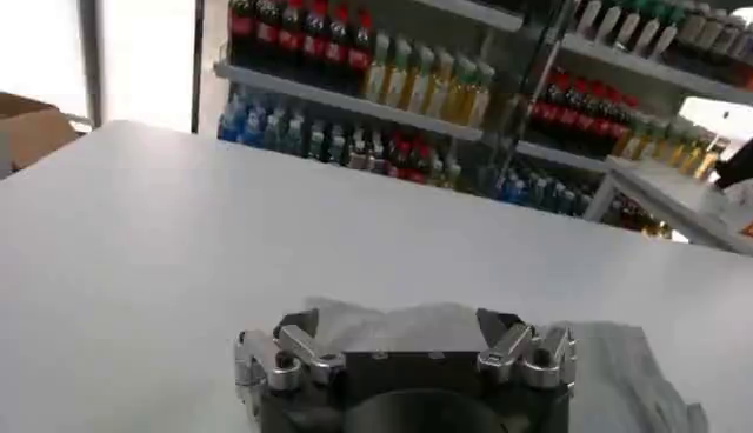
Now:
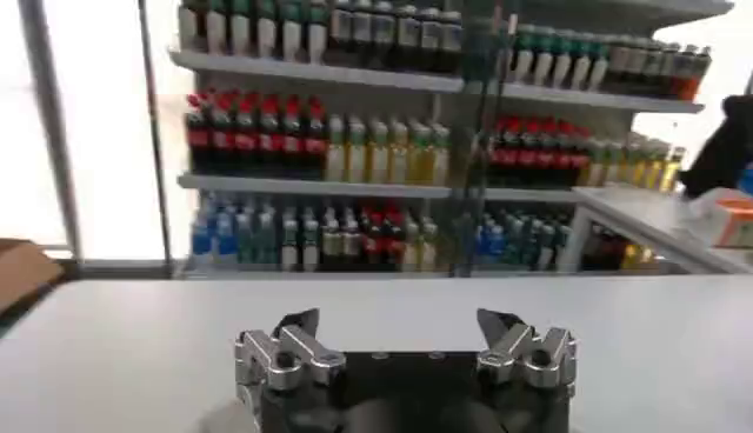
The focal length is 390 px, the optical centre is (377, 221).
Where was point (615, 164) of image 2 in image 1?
[654, 142]
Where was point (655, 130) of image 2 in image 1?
[703, 117]
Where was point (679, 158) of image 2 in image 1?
[720, 149]
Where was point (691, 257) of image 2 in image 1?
[714, 238]
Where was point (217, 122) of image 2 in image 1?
[262, 12]
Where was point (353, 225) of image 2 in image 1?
[380, 150]
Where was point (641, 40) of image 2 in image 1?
[721, 13]
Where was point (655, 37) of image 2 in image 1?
[737, 13]
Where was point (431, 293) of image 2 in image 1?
[465, 204]
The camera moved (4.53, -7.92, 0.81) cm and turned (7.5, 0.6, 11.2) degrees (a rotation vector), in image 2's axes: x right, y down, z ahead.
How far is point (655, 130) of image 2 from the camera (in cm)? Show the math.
Same point in image 1: (703, 117)
Lens distortion: small
Corrected for the turn = (703, 117) rotated by (-7.5, -0.6, -11.2) degrees = (665, 113)
Disparity in y = 113 - 130 = -17 px
Pixels from centre = 113 - 221 = -108 px
Depth = (focal length * move down - pixels from centre * move ahead) / disparity = (390 * (-7.92) - (-108) * 0.81) / (-17) = (-3088.8 - (-87.48)) / (-17) = -3001.32 / (-17) = 176.5 cm
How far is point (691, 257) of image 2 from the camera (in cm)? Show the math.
Same point in image 1: (714, 238)
Lens distortion: small
Corrected for the turn = (714, 238) rotated by (-7.5, -0.6, -11.2) degrees = (710, 223)
Disparity in y = 223 - 257 = -34 px
Pixels from centre = 223 - 221 = 2 px
Depth = (focal length * move down - pixels from centre * move ahead) / disparity = (390 * (-7.92) - 2 * 0.81) / (-34) = (-3088.8 - 1.62) / (-34) = -3090.42 / (-34) = 90.9 cm
